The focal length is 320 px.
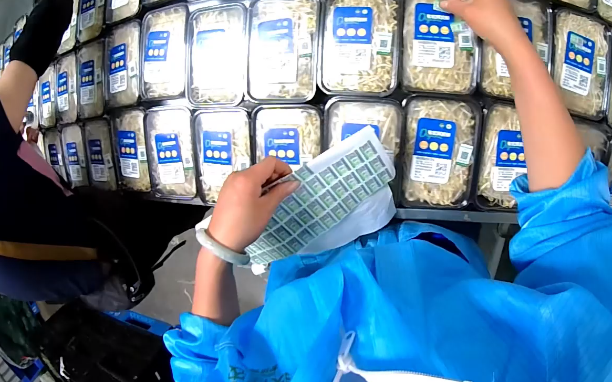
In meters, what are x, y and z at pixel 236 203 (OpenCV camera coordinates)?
(-0.076, 0.013, 0.349)

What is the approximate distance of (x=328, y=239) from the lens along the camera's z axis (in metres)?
0.485

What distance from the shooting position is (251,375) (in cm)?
23.6

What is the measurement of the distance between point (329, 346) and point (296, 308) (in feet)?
0.250

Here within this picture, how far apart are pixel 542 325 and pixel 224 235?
0.311 meters

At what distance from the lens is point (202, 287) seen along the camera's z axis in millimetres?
350

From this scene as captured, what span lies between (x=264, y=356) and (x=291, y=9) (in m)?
0.472

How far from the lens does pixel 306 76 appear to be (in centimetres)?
48.3

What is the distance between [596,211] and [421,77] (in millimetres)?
311

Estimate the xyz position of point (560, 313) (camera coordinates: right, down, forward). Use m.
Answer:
(0.157, 0.081, 0.146)

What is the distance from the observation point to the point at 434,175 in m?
0.471

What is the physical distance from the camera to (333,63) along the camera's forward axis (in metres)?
0.463

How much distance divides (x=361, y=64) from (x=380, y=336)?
0.382 metres

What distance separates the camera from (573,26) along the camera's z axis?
1.075 ft

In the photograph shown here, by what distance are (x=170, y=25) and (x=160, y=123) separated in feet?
0.614

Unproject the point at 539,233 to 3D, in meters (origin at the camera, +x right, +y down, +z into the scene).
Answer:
(0.241, 0.046, 0.271)

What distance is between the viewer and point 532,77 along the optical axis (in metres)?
0.268

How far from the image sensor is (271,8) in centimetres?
46.0
